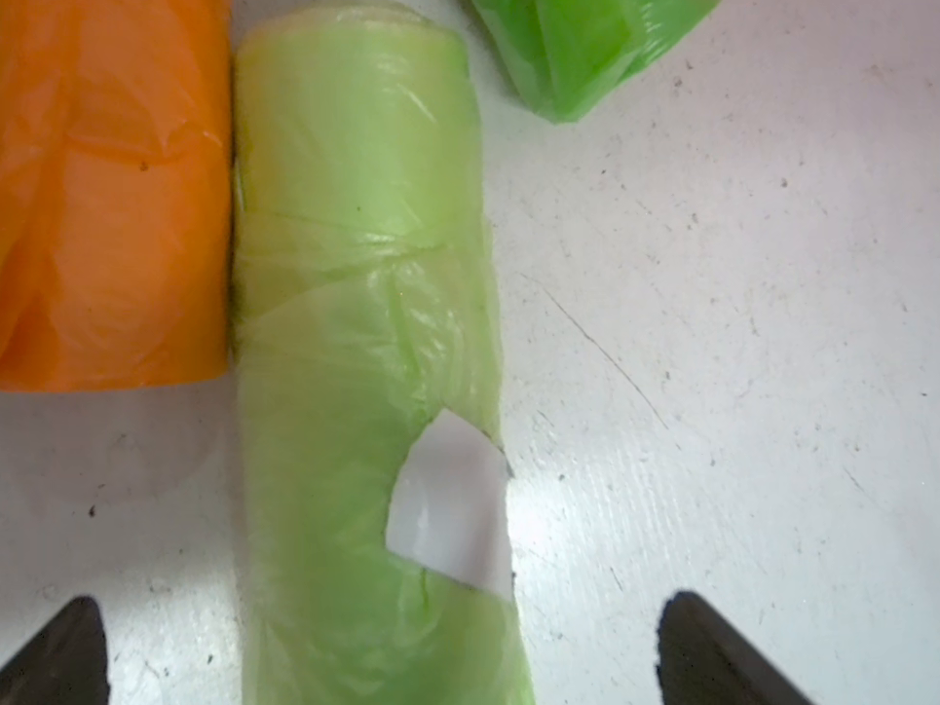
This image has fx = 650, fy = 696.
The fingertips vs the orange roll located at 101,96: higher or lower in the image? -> Lower
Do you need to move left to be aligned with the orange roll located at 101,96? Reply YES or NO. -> YES
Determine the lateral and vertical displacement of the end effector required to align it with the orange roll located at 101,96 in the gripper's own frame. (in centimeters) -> 4.4 centimeters left; 6.3 centimeters up
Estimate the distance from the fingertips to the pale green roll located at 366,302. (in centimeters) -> Approximately 4.7 centimeters
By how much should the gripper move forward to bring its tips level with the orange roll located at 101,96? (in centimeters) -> Approximately 4.4 centimeters
